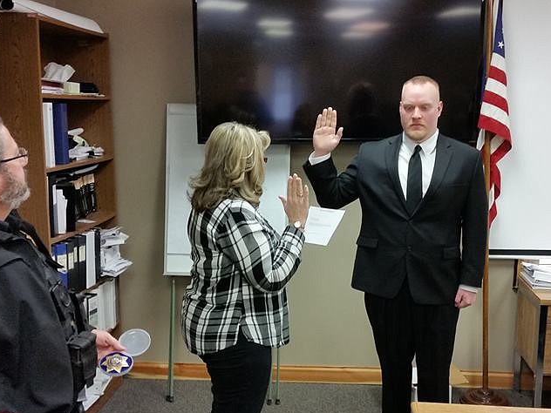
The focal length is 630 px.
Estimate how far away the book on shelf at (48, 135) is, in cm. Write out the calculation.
Edge pixels: (47, 102), (50, 168)
Actual span ~ 28.2 cm
Span in pixels = sqrt((50 - 47)**2 + (168 - 102)**2) = 66 px
Depth = focal length * actual span / span in pixels = 630 * 28.2 / 66 = 269.2 cm
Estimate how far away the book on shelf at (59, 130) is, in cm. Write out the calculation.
Edge pixels: (59, 102), (63, 164)
Actual span ~ 27.6 cm
Span in pixels = sqrt((63 - 59)**2 + (164 - 102)**2) = 62 px
Depth = focal length * actual span / span in pixels = 630 * 27.6 / 62 = 280.5 cm
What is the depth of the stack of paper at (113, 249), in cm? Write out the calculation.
Edge pixels: (116, 226), (116, 277)
Actual span ~ 26.6 cm
Span in pixels = 277 - 226 = 51 px
Depth = focal length * actual span / span in pixels = 630 * 26.6 / 51 = 328.6 cm
